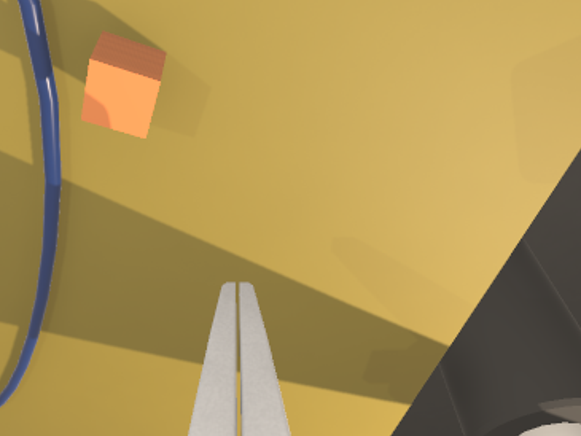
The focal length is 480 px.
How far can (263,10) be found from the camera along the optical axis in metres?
0.13

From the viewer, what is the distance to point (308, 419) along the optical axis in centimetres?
30.1

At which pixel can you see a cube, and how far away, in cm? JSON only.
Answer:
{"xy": [123, 85], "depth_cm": 12.3}

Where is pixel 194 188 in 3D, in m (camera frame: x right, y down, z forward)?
(-0.034, -0.010, 0.170)

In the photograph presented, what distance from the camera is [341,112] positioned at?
0.515 ft

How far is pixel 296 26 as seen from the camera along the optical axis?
138 millimetres

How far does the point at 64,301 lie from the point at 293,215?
0.366ft

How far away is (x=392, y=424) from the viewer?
314 mm

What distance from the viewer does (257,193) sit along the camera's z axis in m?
0.17

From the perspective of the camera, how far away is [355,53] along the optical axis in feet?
0.47

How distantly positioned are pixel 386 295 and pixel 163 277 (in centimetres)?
10.0

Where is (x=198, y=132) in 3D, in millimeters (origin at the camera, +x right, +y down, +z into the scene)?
(-30, -28, 156)

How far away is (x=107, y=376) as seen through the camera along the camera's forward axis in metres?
0.25
